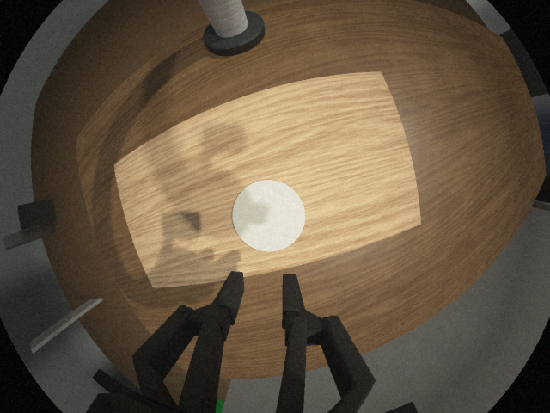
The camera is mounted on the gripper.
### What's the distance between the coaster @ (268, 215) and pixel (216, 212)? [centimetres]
Roughly 6.6 centimetres.

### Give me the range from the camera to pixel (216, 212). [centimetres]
Roughly 22.3 centimetres.

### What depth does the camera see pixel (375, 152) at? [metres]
Roughly 0.199 metres.

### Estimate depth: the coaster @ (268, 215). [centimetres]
Roughly 21.5 centimetres.

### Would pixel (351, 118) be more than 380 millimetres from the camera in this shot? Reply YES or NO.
NO.

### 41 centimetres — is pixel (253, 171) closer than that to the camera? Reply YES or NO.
YES.

